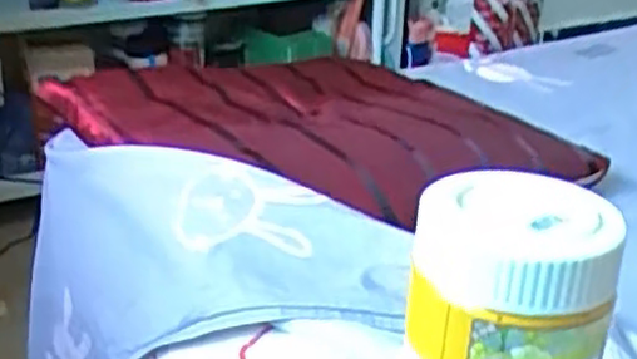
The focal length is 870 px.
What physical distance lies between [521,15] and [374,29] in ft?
1.21

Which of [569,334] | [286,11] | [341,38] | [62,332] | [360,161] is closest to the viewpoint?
[569,334]

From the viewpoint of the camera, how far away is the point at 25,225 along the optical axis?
1.50m

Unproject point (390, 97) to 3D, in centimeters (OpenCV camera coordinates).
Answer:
(7.5, -8.6, 91.6)

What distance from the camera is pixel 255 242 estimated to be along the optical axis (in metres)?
0.69

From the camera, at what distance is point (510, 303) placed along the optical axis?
0.25m

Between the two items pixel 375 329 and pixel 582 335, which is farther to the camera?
pixel 375 329

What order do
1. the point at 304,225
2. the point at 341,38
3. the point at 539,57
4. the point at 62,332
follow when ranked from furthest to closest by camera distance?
the point at 341,38
the point at 539,57
the point at 62,332
the point at 304,225

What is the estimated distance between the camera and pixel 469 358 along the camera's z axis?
0.26 metres

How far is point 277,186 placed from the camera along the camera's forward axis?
0.72 metres

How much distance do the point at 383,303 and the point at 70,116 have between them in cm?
41.5

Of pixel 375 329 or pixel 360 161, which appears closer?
pixel 375 329

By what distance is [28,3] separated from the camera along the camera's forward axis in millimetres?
1424

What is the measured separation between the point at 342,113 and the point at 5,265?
89.8 centimetres

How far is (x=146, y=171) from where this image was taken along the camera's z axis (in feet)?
2.51

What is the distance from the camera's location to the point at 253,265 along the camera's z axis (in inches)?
26.47

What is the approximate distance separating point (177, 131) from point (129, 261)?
132 mm

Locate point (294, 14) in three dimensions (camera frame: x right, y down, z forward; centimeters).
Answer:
(-5.1, -34.3, 183.6)

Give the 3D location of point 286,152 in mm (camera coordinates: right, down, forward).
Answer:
(-29, -25, 804)

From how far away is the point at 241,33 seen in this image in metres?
1.75

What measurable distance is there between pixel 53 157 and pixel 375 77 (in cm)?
34.9

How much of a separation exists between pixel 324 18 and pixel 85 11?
0.62 meters
